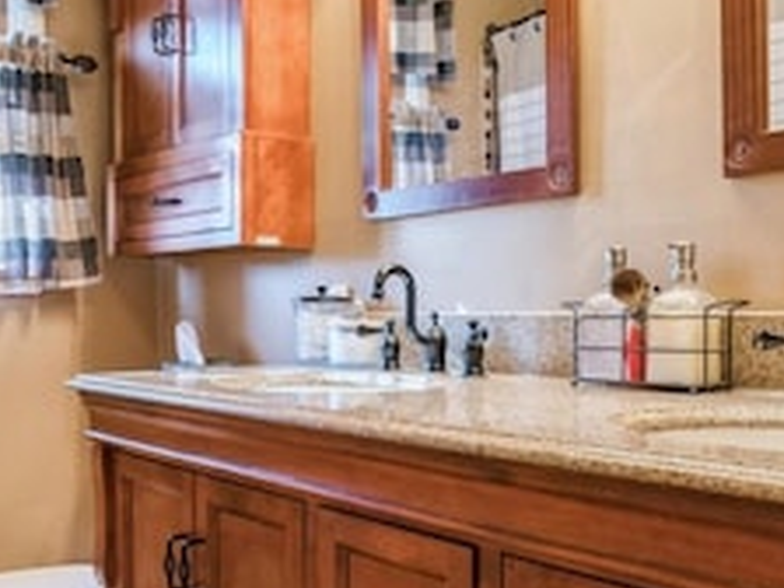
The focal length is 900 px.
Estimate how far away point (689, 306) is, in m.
1.31
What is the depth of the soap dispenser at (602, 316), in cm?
142.3
